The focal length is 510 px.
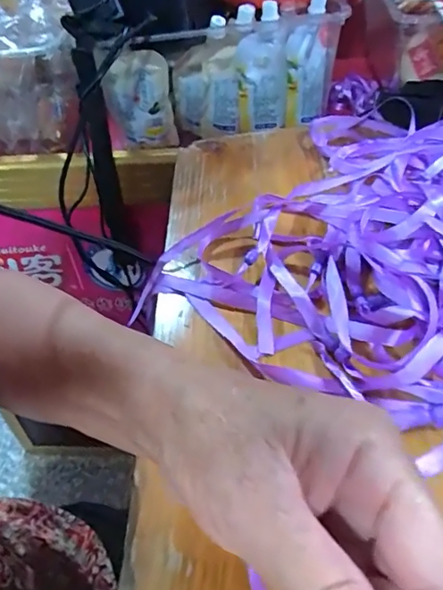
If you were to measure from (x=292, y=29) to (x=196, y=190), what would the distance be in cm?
22.2

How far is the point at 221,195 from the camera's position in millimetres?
449

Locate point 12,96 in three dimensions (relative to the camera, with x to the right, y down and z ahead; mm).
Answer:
(-247, -234, 570)

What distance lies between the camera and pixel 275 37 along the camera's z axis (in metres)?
0.523

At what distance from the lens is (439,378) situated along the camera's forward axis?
11.17 inches

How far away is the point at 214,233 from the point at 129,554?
0.231m

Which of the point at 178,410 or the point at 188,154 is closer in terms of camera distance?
the point at 178,410

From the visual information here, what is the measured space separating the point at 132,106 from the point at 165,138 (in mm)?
60

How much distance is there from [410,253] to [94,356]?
0.685ft

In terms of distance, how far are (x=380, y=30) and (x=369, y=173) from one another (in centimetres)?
37.0

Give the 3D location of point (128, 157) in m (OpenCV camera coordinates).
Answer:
(-0.110, -0.162, 0.578)

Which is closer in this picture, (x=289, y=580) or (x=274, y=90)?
(x=289, y=580)

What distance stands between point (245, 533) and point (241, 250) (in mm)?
264

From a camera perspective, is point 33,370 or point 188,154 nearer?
point 33,370

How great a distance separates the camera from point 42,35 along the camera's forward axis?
57.4 cm

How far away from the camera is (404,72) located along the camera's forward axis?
0.582 meters

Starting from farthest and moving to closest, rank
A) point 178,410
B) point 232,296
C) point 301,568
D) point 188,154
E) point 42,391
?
1. point 188,154
2. point 232,296
3. point 42,391
4. point 178,410
5. point 301,568

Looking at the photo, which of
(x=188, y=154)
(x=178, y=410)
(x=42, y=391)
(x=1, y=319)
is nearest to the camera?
(x=178, y=410)

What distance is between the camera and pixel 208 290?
363 millimetres

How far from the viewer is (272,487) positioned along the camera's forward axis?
15.2cm

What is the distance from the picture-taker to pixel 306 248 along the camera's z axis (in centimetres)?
37.5

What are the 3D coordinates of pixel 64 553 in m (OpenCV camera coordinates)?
(-0.113, 0.184, 0.384)

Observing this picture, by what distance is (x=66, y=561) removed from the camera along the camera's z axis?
1.235 ft
